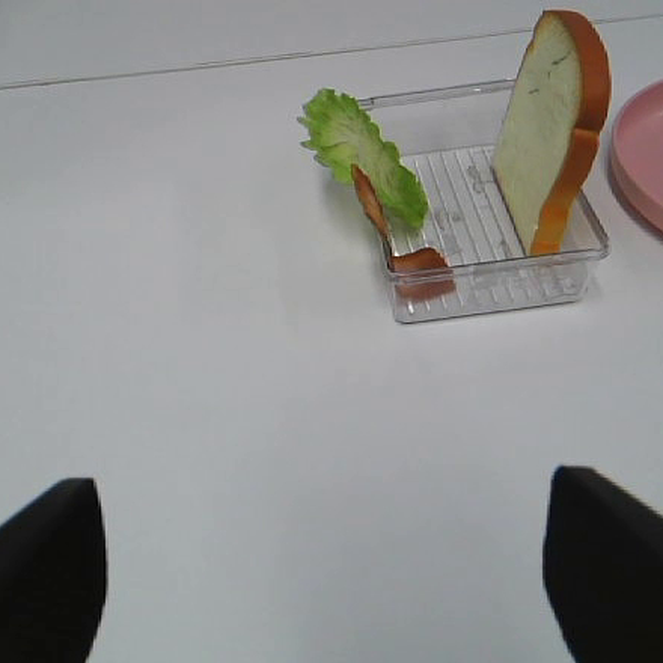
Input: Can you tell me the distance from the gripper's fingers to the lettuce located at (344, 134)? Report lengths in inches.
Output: around 16.6 in
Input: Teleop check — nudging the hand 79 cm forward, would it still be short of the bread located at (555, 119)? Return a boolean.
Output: false
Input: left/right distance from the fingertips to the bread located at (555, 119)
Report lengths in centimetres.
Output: 14.7 cm right
